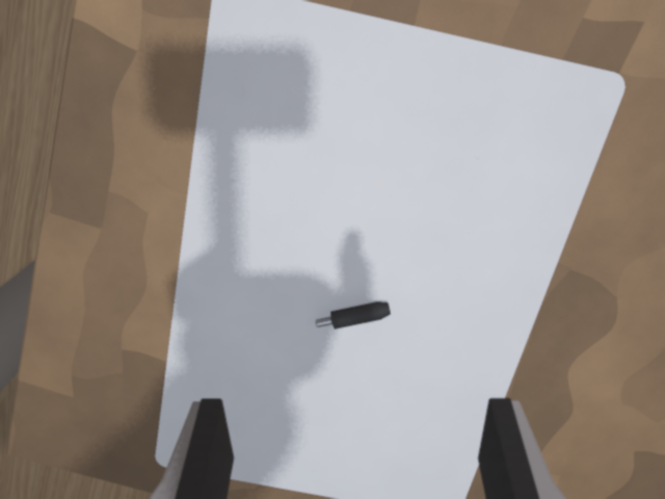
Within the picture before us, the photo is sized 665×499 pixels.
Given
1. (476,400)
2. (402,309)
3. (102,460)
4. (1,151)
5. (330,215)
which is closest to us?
(330,215)

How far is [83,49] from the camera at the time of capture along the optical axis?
0.32 metres

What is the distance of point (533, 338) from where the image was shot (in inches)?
15.06

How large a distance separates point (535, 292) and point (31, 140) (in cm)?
112.2

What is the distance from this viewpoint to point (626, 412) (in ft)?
1.32

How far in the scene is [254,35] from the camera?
1.038 feet

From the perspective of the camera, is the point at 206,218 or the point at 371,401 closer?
the point at 206,218

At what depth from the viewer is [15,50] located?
111.4 cm

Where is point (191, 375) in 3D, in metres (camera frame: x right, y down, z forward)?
(-0.096, 0.086, 0.399)

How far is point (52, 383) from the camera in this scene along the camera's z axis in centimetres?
40.4

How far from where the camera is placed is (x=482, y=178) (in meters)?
0.34

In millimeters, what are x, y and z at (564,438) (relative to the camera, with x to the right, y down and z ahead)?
(164, 133, 412)

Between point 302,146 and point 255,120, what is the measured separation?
3.1 cm

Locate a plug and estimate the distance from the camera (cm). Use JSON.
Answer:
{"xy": [355, 315], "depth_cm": 36.6}

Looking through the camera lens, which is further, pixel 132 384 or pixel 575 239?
pixel 132 384

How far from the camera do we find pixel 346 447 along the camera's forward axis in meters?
0.42

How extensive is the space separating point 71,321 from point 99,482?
1326mm

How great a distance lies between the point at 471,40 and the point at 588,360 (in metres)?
0.22
